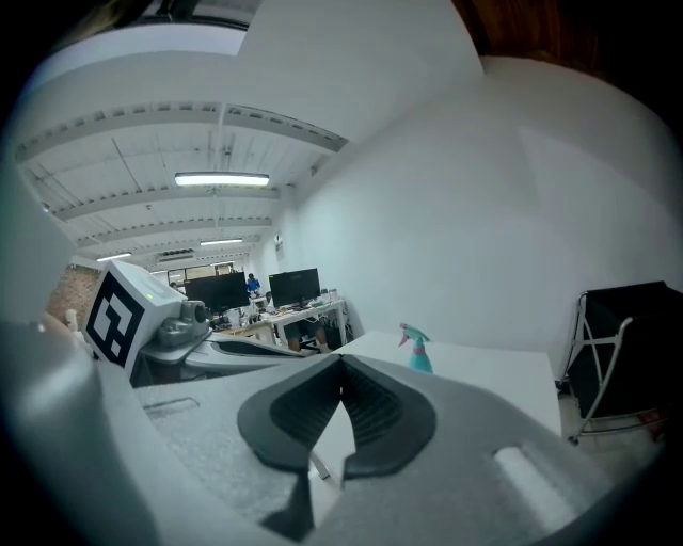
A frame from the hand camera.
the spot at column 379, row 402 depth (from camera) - 70mm
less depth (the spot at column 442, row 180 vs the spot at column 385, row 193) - the spot at column 442, row 180
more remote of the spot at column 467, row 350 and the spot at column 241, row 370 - the spot at column 467, row 350
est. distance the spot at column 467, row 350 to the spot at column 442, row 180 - 1185mm
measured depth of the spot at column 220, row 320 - 1276mm
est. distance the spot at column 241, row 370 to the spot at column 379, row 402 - 96mm
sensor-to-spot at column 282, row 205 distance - 2811mm
